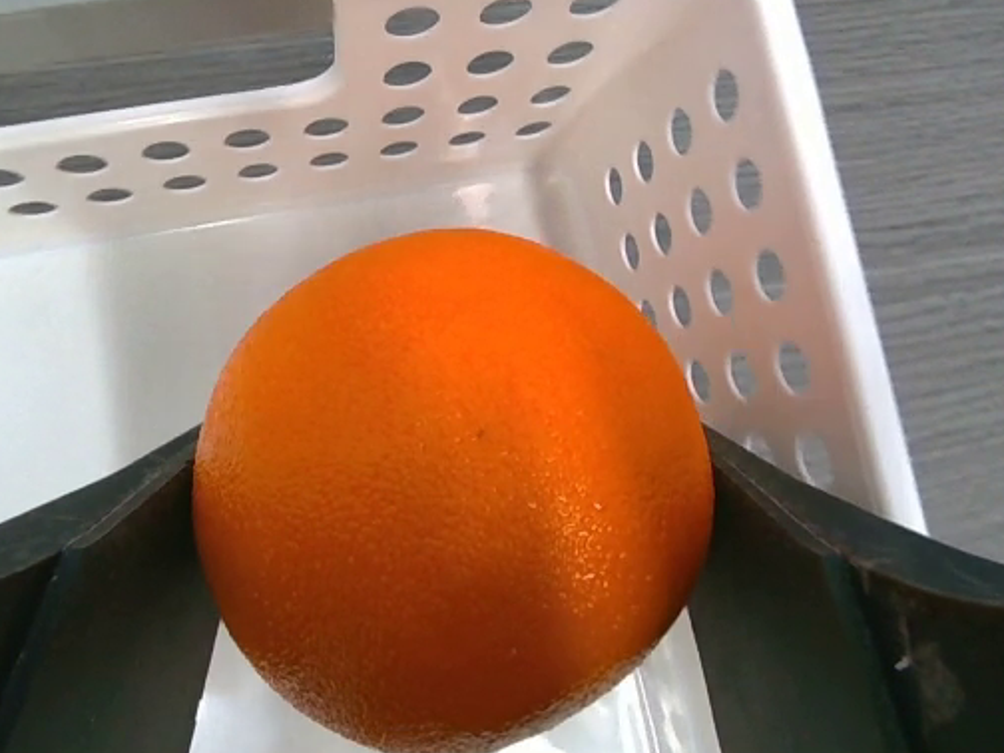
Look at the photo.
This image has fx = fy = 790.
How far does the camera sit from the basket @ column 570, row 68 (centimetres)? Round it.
About 15cm.
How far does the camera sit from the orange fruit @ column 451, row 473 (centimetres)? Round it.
About 9cm.
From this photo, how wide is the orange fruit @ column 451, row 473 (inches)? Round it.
3in
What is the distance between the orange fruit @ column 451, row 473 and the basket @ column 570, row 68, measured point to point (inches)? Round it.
4in or so.
